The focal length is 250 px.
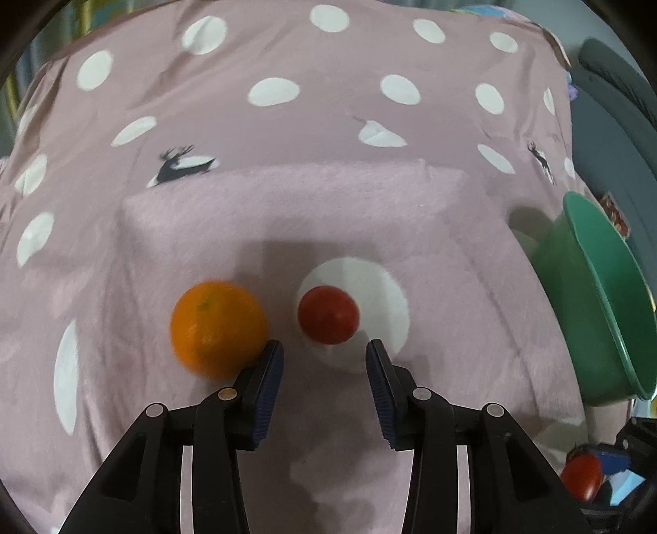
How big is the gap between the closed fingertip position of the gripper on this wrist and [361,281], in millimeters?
46

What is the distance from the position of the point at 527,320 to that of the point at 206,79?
0.46m

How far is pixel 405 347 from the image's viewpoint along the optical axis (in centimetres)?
13.6

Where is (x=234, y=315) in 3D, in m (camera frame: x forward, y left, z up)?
(0.097, 0.037, -0.014)

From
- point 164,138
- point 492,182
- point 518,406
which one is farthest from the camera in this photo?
point 492,182

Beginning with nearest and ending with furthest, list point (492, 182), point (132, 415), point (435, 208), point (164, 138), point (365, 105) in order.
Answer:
point (132, 415), point (435, 208), point (164, 138), point (492, 182), point (365, 105)

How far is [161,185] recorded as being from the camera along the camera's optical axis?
13.5 centimetres

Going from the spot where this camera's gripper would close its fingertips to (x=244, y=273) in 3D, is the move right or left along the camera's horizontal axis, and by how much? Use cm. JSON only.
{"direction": "left", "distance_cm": 4.8}

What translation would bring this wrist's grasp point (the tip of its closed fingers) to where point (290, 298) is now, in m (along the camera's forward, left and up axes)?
(0.012, 0.020, 0.025)

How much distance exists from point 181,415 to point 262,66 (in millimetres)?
410

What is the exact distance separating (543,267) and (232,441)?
22.9 centimetres

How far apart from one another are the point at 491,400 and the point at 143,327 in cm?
20.9

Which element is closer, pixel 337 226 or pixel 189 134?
pixel 337 226

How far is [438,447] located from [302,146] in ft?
0.79

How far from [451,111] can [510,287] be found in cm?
34.6

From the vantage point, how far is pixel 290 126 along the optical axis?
0.771ft

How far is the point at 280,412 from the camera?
4.41 inches

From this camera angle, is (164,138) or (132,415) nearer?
(132,415)

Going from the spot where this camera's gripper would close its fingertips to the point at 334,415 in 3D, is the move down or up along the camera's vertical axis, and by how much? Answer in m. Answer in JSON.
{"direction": "down", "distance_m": 0.033}

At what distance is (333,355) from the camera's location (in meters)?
0.13

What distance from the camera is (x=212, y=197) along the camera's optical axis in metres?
0.14

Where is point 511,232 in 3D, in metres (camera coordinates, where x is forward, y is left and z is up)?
(0.153, -0.141, 0.037)

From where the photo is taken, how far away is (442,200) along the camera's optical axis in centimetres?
17.5

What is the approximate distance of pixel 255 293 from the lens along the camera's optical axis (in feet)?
0.46

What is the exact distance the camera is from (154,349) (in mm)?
112

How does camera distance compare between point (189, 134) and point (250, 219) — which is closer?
point (250, 219)

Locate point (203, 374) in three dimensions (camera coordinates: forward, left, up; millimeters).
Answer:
(92, 51, -39)
